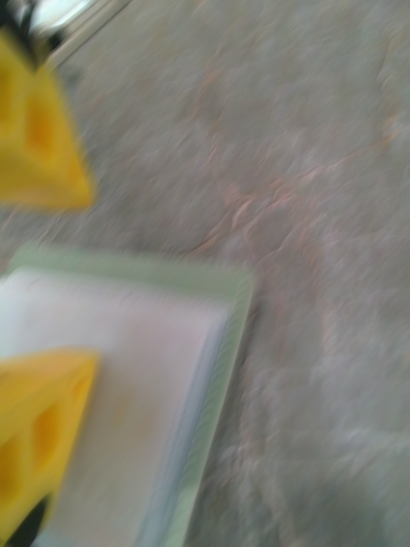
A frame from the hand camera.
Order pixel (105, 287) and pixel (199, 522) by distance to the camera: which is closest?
Pixel (199, 522)
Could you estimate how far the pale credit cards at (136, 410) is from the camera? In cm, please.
Approx. 8.1 cm
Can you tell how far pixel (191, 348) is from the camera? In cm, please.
Approx. 8.9 cm
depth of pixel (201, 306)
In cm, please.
Approx. 10.1 cm
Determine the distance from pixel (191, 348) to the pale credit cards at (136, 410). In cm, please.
Approx. 2.0 cm
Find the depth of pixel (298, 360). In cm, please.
Approx. 8.8 cm
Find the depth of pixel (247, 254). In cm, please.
Approx. 11.4 cm
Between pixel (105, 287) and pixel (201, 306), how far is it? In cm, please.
Approx. 4.2 cm
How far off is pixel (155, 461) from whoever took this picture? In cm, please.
Approx. 7.4 cm
